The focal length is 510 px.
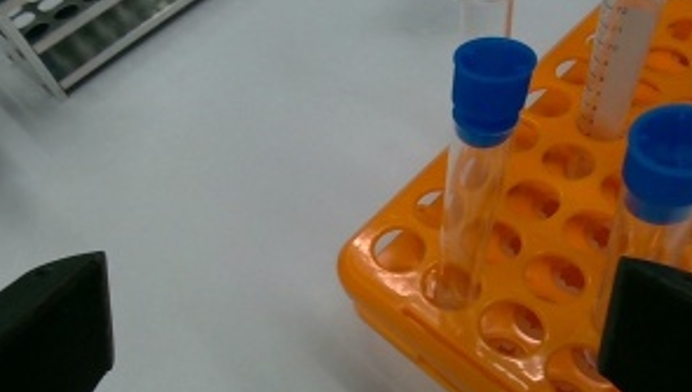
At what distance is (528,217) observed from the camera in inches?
7.22

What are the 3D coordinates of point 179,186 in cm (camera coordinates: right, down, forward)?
(-9.4, -0.5, 28.2)

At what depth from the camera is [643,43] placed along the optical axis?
0.550 ft

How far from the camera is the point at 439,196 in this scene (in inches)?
7.68

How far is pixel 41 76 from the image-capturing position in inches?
13.08

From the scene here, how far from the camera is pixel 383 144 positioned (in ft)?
0.910

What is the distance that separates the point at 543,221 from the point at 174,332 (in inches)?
6.33

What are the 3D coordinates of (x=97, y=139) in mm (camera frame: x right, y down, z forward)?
(-160, -36, 319)

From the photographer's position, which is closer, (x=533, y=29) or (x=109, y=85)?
(x=533, y=29)

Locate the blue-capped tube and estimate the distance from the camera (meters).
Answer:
[484, 172], 0.128 meters

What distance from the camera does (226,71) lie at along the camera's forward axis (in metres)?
0.341

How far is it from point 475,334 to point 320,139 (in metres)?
0.159

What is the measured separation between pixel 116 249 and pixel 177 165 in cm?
6.1

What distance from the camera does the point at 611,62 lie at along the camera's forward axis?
17.4 cm

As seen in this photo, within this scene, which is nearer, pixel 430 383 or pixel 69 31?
pixel 430 383

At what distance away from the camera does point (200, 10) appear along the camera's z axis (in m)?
0.395

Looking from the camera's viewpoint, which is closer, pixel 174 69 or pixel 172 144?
pixel 172 144

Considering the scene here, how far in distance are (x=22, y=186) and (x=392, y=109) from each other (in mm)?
232
